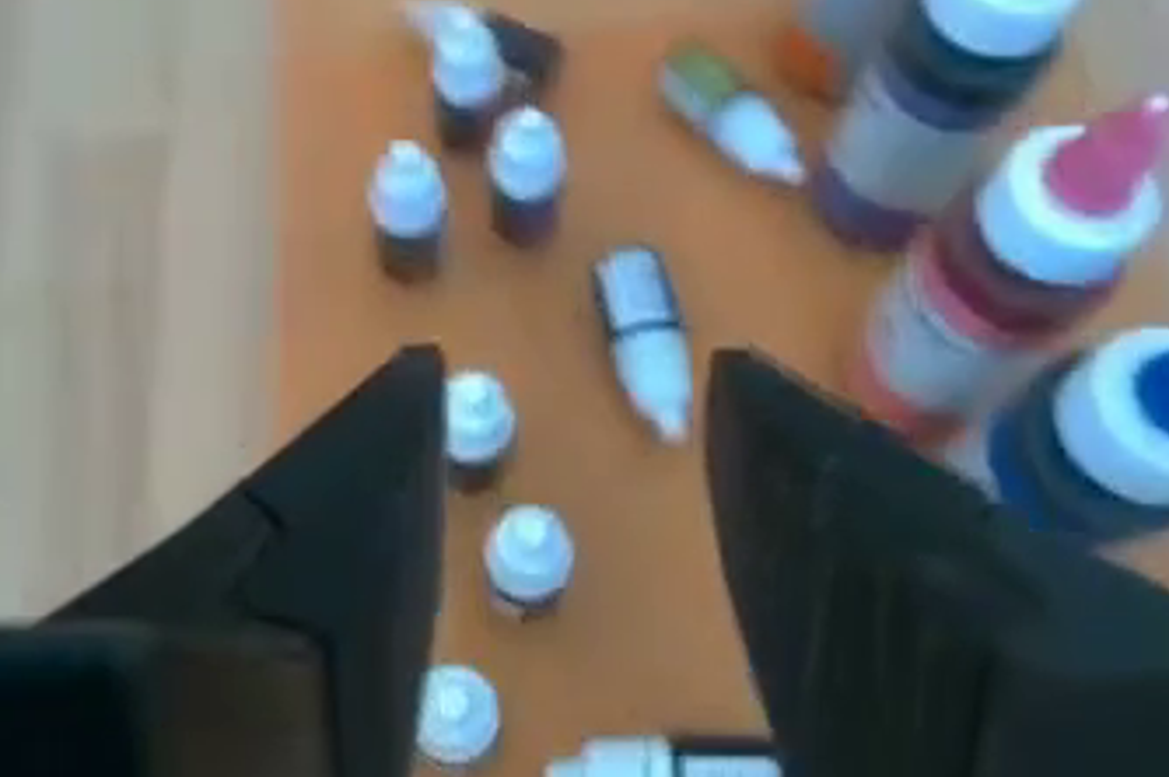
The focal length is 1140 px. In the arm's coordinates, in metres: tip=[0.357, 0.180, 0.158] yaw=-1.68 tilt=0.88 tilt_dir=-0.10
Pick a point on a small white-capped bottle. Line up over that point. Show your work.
Small white-capped bottle: at (526, 547)
Going straight down, the gripper lands at: (530, 695)
Offset right in the picture ≈ -0.002 m
Offset up in the picture ≈ 0.025 m
Picture right, in the arm's axes = (cos(yaw), sin(yaw)) = (cos(-1.68), sin(-1.68)) = (-0.109, -0.994)
Picture up, in the arm's axes = (-sin(yaw), cos(yaw)) = (0.994, -0.109)
Move = offset right * picture right + offset up * picture up = -0.002 * (-0.109, -0.994) + 0.025 * (0.994, -0.109) = (0.025, -0.001) m
Target = tip + move = (0.357, 0.180) + (0.025, -0.001) = (0.382, 0.179) m
Distance to move = sqrt(0.025^2 + (-0.001)^2) = 0.025 m
Lined up to begin with (within 0.02 m)? 0.025 >= 0.02, so no
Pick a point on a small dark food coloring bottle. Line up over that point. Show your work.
Small dark food coloring bottle: at (404, 187)
Going straight down, the gripper lands at: (530, 695)
Offset right in the picture ≈ -0.029 m
Offset up in the picture ≈ 0.111 m
Picture right, in the arm's axes = (cos(yaw), sin(yaw)) = (cos(-1.68), sin(-1.68)) = (-0.109, -0.994)
Picture up, in the arm's axes = (-sin(yaw), cos(yaw)) = (0.994, -0.109)
Move = offset right * picture right + offset up * picture up = -0.029 * (-0.109, -0.994) + 0.111 * (0.994, -0.109) = (0.113, 0.017) m
Target = tip + move = (0.357, 0.180) + (0.113, 0.017) = (0.470, 0.197) m
Distance to move = sqrt(0.113^2 + 0.017^2) = 0.114 m
Lined up to begin with (within 0.02 m)? 0.114 >= 0.02, so no
